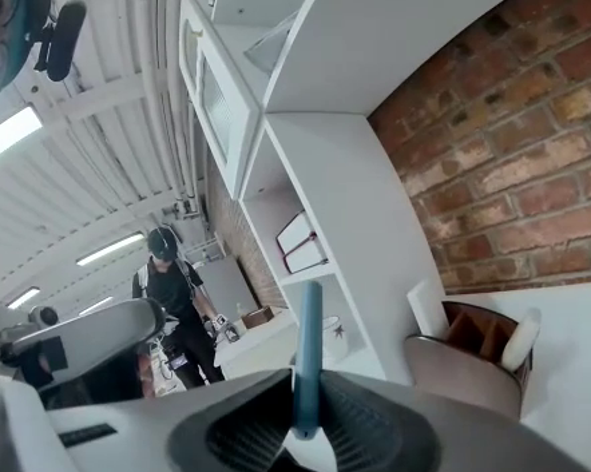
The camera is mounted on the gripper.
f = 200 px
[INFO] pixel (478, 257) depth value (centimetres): 33.4
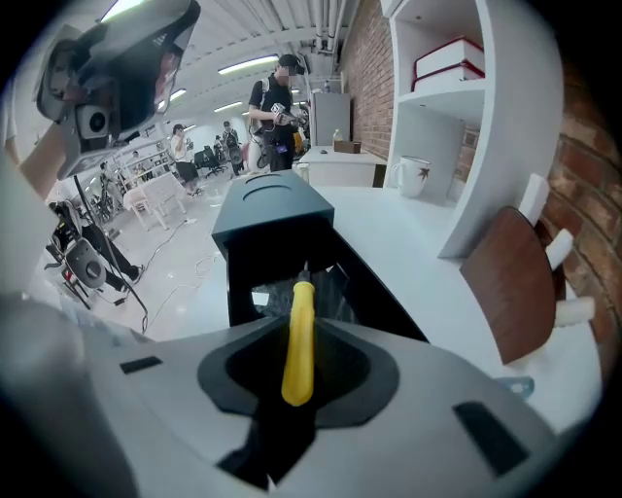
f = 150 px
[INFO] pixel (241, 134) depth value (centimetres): 313.4
